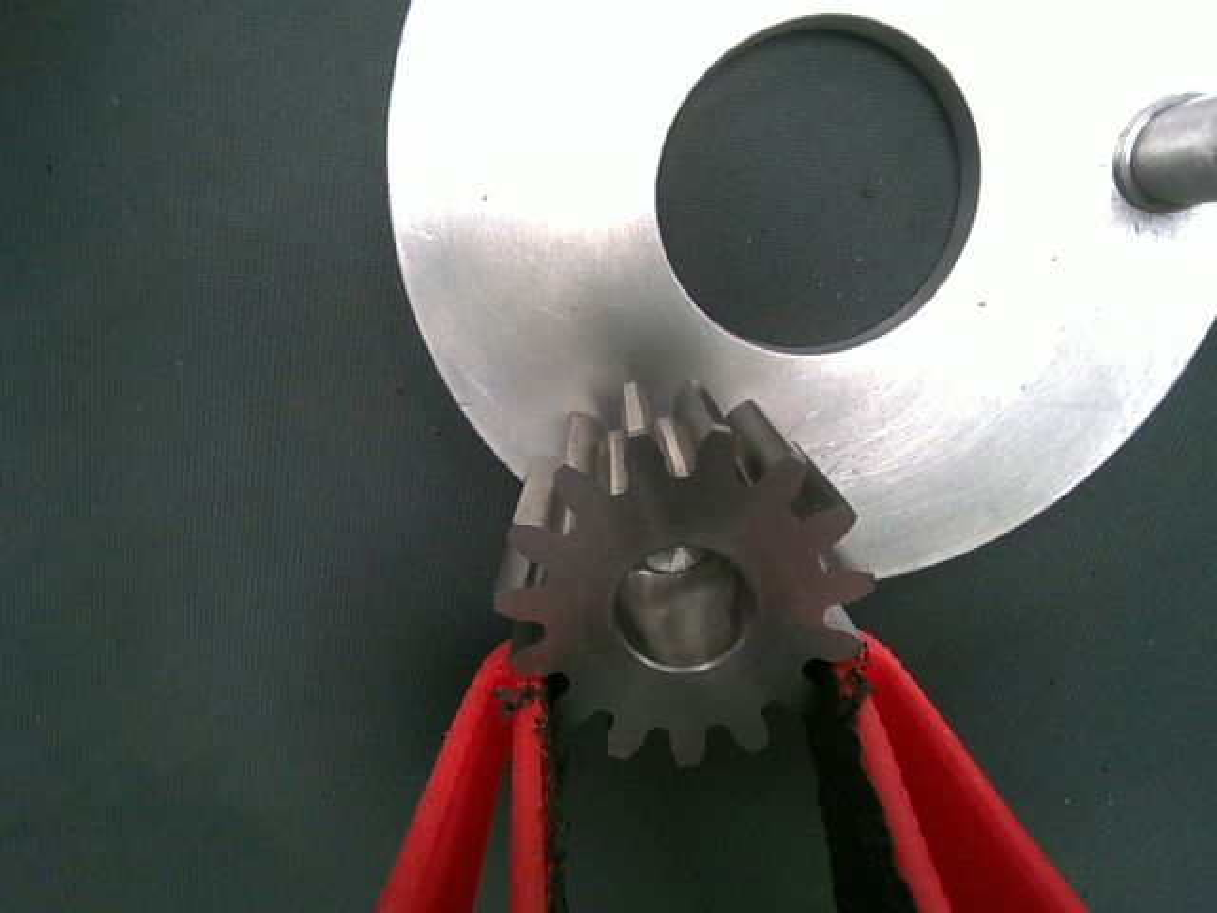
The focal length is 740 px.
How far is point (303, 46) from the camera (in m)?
0.114
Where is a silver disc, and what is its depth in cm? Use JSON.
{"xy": [953, 419], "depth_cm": 12.3}
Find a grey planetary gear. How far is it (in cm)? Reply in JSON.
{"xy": [670, 581], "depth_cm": 9.4}
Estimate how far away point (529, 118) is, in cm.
11.0
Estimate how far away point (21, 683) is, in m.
0.153
